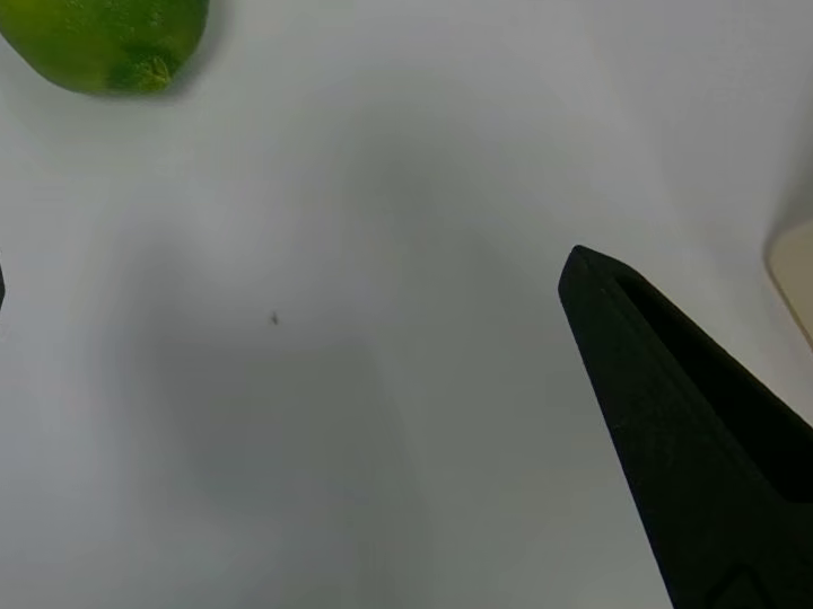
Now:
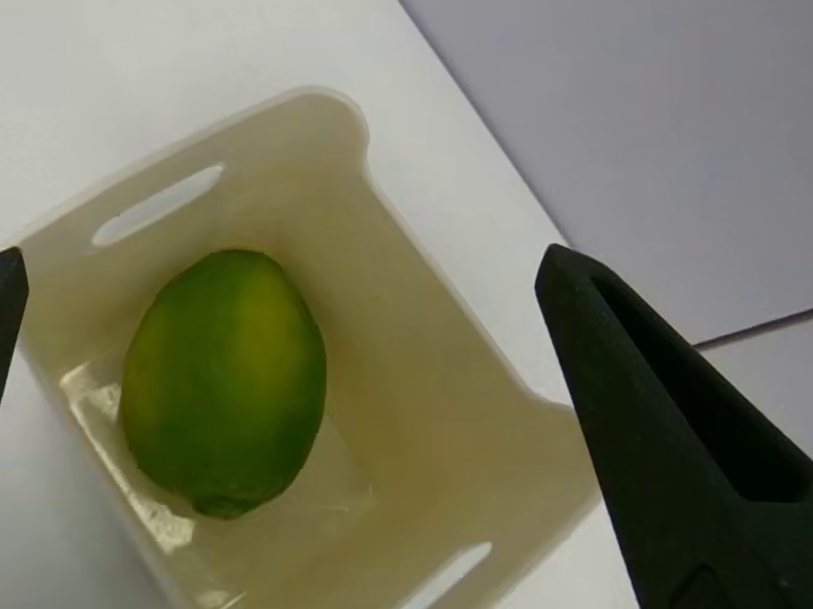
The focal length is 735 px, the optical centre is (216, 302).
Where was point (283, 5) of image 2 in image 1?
out of view
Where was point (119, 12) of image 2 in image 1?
out of view
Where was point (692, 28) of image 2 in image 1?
out of view
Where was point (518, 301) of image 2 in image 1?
out of view
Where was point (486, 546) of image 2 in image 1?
out of view
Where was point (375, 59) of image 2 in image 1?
out of view
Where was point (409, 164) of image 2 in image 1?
out of view
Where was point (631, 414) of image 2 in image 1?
on the gripper
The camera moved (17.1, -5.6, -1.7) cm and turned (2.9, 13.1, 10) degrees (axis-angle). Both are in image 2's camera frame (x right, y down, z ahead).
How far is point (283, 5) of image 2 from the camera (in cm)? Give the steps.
Match in image 1: out of view, so can't triangulate
Estimated depth: about 35.2 cm
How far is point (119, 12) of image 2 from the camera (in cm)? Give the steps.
Match in image 1: out of view, so can't triangulate
Estimated depth: about 33.5 cm
